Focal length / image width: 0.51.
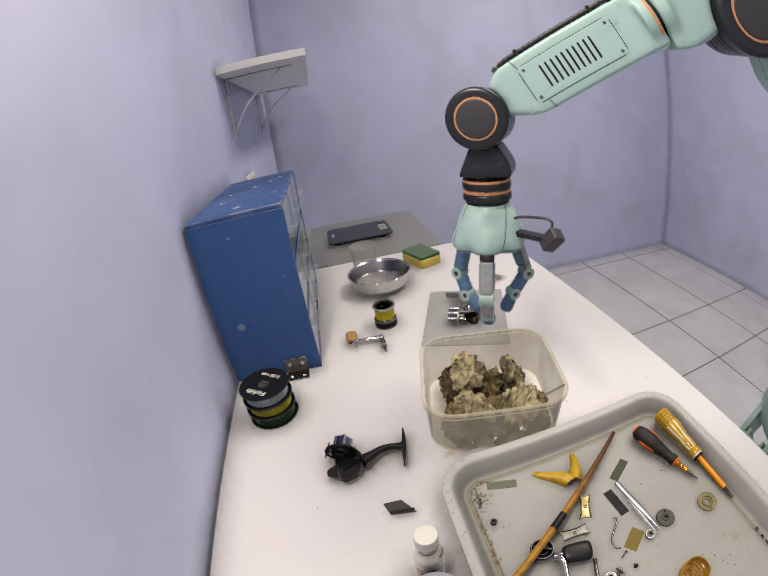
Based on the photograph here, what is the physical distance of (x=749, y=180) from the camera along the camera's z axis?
5.548 feet

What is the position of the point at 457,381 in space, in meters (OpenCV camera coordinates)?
(0.103, 0.131, 0.536)

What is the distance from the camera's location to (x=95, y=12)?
287 millimetres

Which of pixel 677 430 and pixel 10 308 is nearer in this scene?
pixel 10 308

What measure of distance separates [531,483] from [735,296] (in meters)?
2.546

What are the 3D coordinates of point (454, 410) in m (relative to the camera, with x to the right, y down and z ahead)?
(0.095, 0.165, 0.508)

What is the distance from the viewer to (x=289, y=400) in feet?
1.888

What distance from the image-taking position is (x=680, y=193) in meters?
2.365

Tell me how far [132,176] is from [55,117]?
15.8 cm

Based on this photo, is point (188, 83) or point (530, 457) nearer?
point (530, 457)

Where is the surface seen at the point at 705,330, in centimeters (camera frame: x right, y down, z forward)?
(174.9, 23.1, 164.2)

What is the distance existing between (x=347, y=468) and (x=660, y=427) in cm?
42.1

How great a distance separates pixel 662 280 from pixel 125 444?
283.7 centimetres

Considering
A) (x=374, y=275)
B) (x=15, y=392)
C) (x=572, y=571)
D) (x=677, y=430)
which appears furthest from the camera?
(x=374, y=275)

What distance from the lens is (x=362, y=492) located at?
1.436ft

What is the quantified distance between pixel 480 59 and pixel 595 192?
1.204 m

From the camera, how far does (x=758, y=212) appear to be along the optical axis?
5.500 ft

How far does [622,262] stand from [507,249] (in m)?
2.603

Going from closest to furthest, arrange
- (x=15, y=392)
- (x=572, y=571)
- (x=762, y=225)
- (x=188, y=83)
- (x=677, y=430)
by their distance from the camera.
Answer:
(x=15, y=392)
(x=572, y=571)
(x=677, y=430)
(x=188, y=83)
(x=762, y=225)

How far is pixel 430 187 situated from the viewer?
2202 millimetres

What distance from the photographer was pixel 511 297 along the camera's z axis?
1.704 ft

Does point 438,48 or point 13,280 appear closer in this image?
point 13,280

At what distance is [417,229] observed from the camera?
4.423 feet
